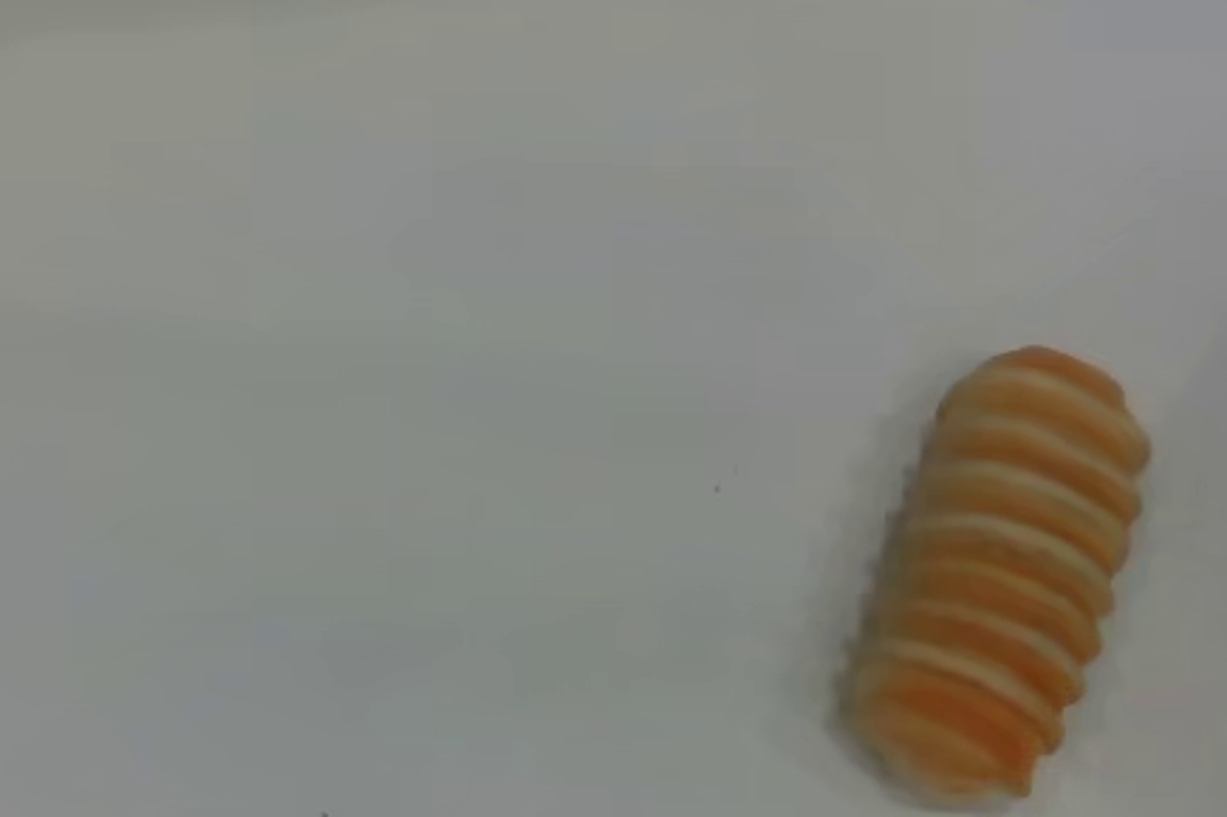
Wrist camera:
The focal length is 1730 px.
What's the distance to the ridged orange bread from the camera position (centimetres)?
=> 48.4
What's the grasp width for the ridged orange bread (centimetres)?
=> 6.0
